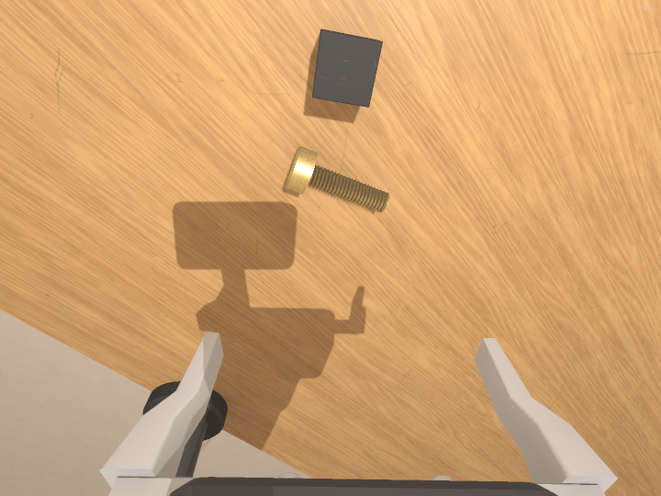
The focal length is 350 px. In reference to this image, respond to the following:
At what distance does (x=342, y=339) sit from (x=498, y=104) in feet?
0.806

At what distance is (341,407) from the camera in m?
0.417

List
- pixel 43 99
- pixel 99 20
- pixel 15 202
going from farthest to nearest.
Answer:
pixel 15 202 → pixel 43 99 → pixel 99 20

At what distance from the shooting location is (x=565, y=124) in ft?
0.798

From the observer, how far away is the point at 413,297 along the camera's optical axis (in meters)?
0.326

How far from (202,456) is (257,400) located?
1.643 meters

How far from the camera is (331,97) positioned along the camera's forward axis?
0.201 m

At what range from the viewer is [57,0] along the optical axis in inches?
7.95

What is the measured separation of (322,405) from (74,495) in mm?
2356

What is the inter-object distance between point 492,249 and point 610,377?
247 millimetres

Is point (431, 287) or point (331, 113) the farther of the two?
point (431, 287)

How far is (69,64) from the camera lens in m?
0.220

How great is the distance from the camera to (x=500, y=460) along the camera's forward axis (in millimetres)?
489

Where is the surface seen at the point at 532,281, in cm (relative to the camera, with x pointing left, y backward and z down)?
(-18.3, -31.8, 3.0)

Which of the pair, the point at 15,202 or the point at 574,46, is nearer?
the point at 574,46

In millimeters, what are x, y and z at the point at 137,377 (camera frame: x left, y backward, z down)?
(212, -383, 142)

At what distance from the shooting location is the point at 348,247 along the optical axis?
0.970ft

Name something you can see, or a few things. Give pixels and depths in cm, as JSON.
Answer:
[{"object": "bolt", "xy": [331, 182], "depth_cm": 24.3}, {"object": "cube", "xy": [346, 68], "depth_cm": 19.3}]
